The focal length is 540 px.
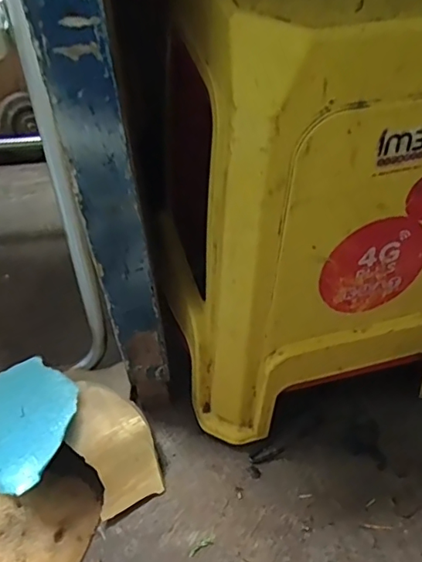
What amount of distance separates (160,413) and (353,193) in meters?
0.41

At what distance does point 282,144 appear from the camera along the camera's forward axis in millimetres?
430

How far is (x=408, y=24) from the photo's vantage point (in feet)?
1.30

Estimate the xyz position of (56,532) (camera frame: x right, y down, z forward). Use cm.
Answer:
(-18.2, 29.6, 60.8)

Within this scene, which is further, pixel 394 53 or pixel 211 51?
pixel 211 51

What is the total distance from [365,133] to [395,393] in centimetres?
42.5

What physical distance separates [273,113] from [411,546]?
0.51 meters

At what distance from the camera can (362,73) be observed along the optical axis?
0.41 metres

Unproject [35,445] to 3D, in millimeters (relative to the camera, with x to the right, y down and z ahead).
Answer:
(-204, 194, 621)

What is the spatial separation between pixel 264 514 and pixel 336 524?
0.09 metres

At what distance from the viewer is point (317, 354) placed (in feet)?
1.91

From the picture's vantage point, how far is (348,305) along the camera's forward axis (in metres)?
0.56

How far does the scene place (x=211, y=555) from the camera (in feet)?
1.94

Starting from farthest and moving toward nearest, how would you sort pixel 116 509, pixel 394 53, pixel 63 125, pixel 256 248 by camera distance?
pixel 116 509
pixel 256 248
pixel 63 125
pixel 394 53

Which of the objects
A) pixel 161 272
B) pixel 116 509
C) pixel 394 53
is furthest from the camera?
pixel 161 272

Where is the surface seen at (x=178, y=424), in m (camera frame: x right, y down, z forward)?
(-0.043, 0.196, 0.710)

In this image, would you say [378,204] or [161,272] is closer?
[378,204]

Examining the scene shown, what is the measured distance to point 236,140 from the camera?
44.3cm

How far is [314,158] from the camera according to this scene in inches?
17.31

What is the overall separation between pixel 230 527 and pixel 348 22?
528mm

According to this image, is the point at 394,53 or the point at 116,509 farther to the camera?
the point at 116,509

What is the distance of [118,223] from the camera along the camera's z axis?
0.52 meters

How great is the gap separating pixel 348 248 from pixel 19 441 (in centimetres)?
44.6
